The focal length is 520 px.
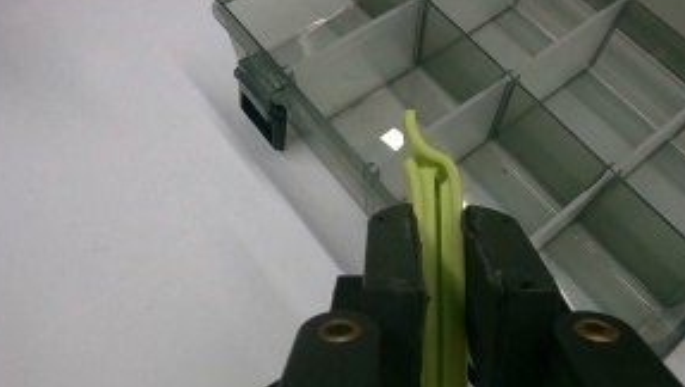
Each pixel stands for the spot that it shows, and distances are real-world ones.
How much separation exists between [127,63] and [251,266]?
114mm

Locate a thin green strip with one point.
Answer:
[435,280]

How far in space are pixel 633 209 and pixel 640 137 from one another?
68 millimetres

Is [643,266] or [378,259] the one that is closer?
[378,259]

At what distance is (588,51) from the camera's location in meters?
0.211

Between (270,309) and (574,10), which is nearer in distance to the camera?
(270,309)

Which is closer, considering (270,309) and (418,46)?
(270,309)

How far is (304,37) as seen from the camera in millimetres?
244

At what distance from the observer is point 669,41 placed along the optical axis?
189mm

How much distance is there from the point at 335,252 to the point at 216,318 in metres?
0.049

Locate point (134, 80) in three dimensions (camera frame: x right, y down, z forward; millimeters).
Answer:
(-89, -49, 238)

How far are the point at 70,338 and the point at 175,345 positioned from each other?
37mm

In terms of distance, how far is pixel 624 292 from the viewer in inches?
7.21

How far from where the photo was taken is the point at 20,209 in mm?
212

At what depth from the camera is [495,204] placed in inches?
7.98

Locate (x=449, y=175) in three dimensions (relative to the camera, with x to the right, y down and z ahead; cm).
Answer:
(1.8, -0.3, 8.5)

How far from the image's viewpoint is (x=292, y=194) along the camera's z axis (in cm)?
20.9

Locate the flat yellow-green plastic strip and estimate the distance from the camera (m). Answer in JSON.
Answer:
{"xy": [435, 189], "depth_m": 0.086}

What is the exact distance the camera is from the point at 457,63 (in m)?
0.204
